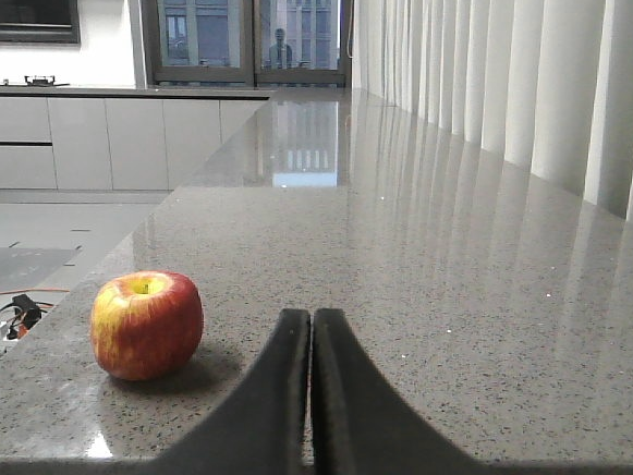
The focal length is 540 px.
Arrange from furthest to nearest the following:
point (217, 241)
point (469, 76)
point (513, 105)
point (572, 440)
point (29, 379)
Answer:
point (469, 76)
point (513, 105)
point (217, 241)
point (29, 379)
point (572, 440)

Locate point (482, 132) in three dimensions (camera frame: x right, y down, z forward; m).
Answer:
(0.423, -0.269, 1.373)

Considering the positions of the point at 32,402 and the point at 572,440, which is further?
the point at 32,402

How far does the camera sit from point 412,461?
0.226ft

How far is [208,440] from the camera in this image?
2.83 inches

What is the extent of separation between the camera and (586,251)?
61.7 cm

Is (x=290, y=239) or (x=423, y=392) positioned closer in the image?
(x=423, y=392)

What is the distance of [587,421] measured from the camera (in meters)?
0.332

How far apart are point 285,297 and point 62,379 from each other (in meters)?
0.194

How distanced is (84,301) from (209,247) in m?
0.164

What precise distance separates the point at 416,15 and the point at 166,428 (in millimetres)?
1987

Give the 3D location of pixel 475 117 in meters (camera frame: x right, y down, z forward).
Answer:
(0.414, -0.314, 1.398)

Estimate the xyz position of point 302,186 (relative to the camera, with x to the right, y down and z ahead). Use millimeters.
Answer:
(-24, -87, 919)

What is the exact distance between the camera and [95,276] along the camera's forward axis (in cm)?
54.1

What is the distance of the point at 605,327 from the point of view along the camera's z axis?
44.4 cm

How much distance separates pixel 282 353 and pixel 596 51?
0.961 meters

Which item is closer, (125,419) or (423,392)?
(125,419)

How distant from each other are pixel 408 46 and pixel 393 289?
1.869m

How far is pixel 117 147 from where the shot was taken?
3708 millimetres

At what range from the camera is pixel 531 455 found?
11.93 inches

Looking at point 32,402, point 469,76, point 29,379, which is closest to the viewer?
point 32,402

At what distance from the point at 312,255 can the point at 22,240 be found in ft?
9.983

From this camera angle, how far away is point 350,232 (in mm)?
679
